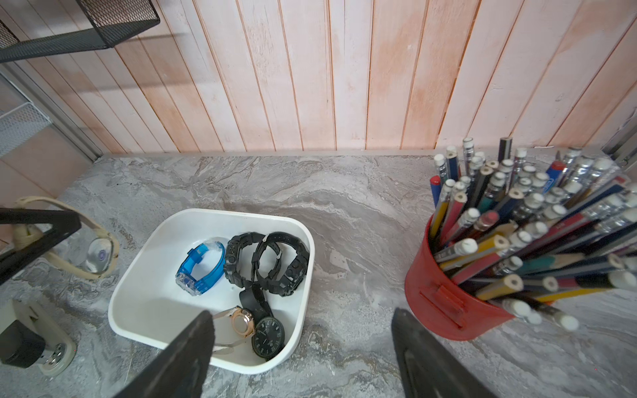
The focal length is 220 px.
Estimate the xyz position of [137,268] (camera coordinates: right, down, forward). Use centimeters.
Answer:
(-23.1, 9.3, 30.6)

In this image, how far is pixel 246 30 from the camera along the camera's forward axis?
1.209 feet

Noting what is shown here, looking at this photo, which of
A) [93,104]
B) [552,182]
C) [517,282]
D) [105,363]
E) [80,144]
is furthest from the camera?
[80,144]

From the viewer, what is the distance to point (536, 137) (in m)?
0.378

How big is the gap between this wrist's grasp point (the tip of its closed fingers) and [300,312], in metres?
0.149

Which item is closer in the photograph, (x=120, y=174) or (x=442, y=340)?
(x=442, y=340)

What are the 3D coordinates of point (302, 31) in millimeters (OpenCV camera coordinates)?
(-4, -246, 356)

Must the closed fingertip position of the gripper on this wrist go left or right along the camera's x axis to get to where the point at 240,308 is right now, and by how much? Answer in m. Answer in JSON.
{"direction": "left", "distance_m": 0.084}

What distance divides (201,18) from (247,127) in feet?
0.630

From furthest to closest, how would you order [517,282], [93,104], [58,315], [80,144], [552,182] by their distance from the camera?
[80,144]
[93,104]
[58,315]
[552,182]
[517,282]

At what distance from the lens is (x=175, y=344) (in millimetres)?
74

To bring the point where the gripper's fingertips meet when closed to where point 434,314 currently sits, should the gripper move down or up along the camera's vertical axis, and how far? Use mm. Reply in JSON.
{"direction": "down", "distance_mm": 63}

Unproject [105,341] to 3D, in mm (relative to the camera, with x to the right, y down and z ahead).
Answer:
(-288, 196, 320)

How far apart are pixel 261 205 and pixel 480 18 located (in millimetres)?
420

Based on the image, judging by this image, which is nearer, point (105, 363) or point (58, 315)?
point (105, 363)

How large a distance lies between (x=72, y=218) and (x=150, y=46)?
1.207ft

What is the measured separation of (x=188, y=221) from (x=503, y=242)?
0.383 m

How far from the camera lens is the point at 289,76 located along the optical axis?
1.348 ft

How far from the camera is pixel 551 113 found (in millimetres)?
351

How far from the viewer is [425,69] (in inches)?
13.81

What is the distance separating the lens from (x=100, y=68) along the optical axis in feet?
1.528

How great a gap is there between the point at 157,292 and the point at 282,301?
18.4cm

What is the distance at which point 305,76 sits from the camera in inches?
15.87

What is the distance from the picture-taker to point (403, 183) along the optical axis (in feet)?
1.311

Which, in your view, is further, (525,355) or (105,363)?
(105,363)

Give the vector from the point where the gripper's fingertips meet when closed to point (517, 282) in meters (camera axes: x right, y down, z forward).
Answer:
(0.105, -0.011, 0.015)

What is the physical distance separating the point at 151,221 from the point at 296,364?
15.14 inches
